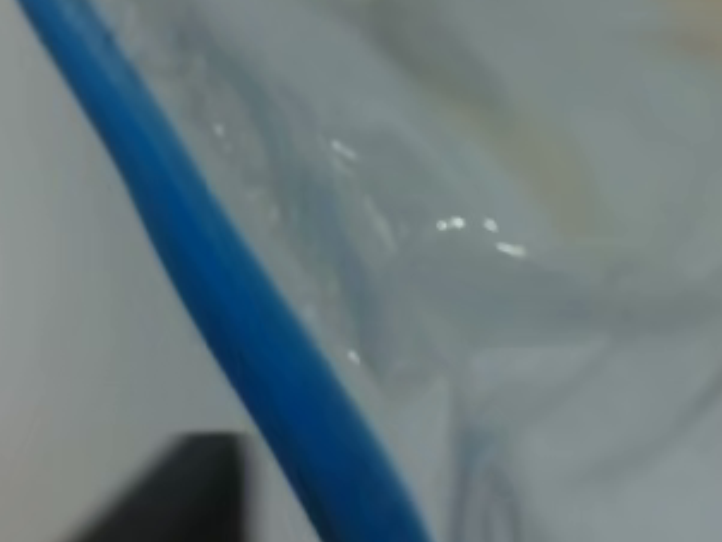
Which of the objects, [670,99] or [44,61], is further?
[44,61]

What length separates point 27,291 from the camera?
44.2 cm

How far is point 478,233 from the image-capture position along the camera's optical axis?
0.319m

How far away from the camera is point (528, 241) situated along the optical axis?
31.0cm

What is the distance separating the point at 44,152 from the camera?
44.8cm

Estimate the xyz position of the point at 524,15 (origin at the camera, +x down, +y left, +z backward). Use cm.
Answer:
(-5.8, -3.7, -32.8)

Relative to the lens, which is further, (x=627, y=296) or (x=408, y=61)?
(x=408, y=61)

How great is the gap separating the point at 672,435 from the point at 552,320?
1.47 inches

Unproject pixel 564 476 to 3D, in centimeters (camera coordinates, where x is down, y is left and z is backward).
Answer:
(4.1, -4.0, -29.1)

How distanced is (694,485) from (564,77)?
3.71 inches

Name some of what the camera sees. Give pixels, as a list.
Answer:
- blue zipper strip (157, 183)

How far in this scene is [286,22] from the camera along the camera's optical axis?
38.1 centimetres

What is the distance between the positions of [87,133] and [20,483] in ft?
0.326

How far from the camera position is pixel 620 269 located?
0.293 meters

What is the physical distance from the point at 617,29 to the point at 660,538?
107 mm

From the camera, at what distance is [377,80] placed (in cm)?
35.3

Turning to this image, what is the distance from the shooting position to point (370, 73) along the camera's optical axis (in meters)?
0.356

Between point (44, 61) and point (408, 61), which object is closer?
point (408, 61)
